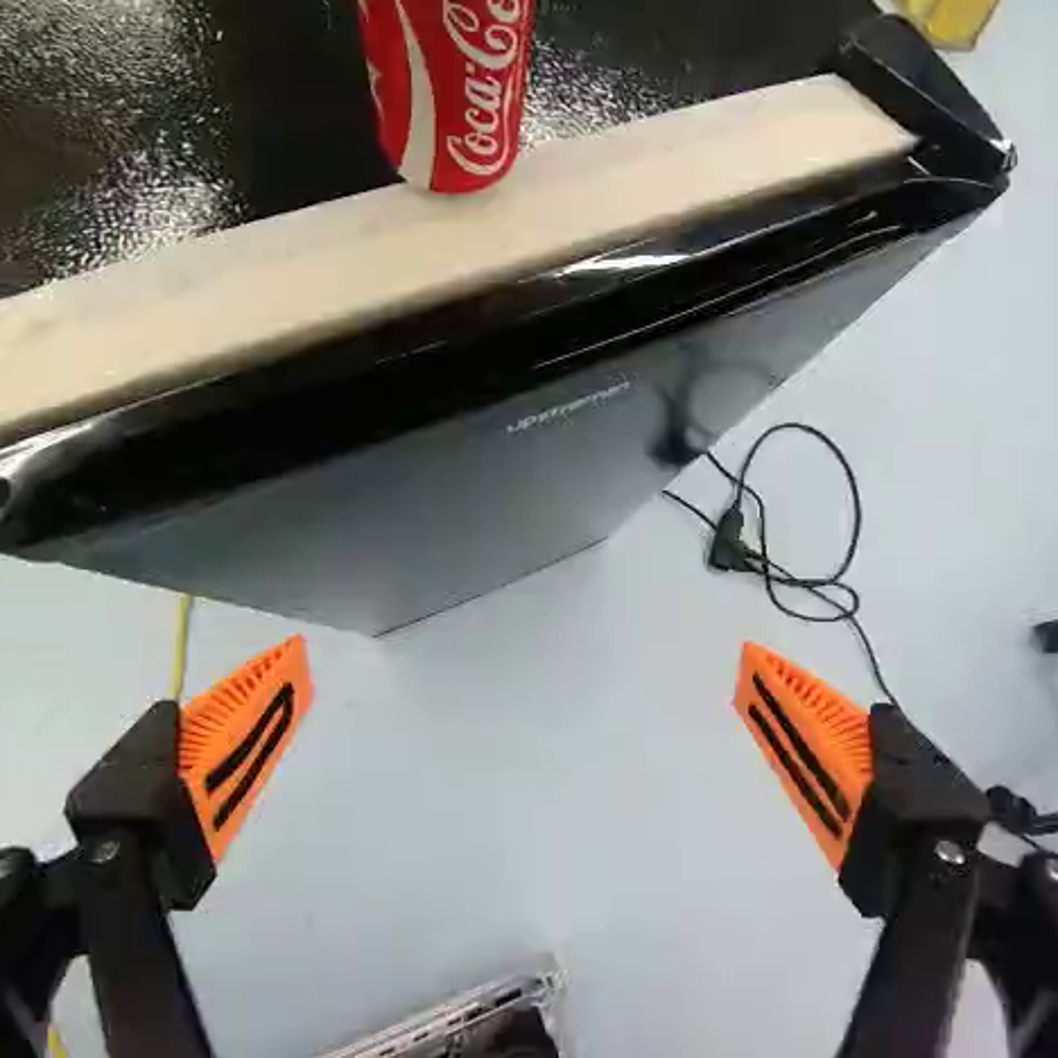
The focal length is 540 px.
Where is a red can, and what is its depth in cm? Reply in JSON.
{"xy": [448, 75], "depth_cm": 17.1}
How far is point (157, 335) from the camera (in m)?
0.21
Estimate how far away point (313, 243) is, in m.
0.22
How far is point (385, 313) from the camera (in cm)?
21.5
